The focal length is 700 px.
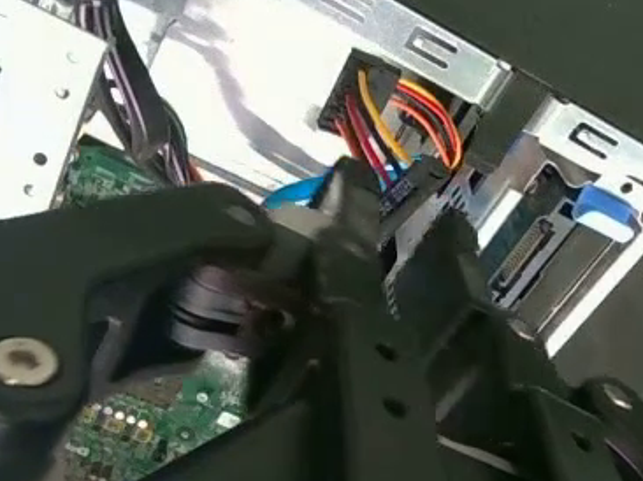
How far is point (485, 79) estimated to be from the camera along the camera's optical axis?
163 millimetres

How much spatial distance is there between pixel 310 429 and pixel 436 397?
46mm

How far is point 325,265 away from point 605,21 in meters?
0.092

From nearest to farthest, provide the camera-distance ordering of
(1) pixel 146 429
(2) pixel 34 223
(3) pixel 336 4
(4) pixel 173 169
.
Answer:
1. (2) pixel 34 223
2. (3) pixel 336 4
3. (4) pixel 173 169
4. (1) pixel 146 429

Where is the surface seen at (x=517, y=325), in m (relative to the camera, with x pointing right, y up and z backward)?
(0.035, -0.015, -0.122)

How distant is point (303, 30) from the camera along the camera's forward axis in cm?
32.6

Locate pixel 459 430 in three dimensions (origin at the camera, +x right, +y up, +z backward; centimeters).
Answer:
(2.2, -3.1, -11.2)

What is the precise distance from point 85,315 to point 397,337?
4.0cm

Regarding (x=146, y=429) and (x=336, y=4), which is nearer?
(x=336, y=4)

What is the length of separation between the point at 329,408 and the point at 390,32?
10.3cm

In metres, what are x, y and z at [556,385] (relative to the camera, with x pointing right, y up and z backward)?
(0.038, -0.024, -0.111)

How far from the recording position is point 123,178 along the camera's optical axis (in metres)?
0.348

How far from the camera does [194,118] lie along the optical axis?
35.0cm

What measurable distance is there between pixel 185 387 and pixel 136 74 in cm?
24.4

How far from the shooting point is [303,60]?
333mm

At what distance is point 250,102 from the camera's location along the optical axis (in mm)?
345

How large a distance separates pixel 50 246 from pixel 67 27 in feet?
0.331

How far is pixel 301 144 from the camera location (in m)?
0.354

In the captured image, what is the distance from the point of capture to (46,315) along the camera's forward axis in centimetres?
7.5

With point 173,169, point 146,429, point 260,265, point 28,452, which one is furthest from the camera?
point 146,429

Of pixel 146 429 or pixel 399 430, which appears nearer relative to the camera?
pixel 399 430

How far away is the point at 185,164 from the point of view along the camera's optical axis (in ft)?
0.917

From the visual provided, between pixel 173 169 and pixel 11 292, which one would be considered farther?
pixel 173 169
